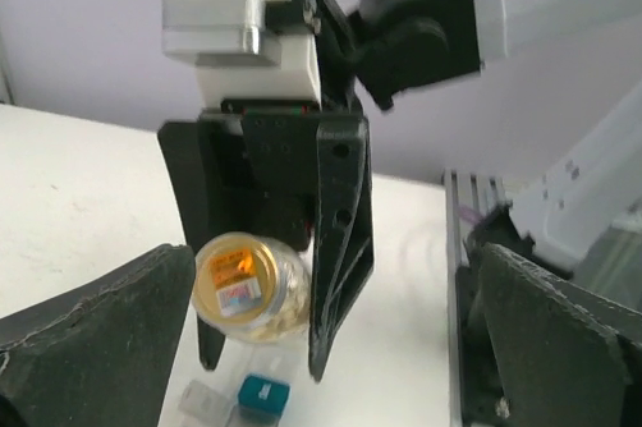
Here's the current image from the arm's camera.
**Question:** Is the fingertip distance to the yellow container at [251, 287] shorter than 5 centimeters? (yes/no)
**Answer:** No.

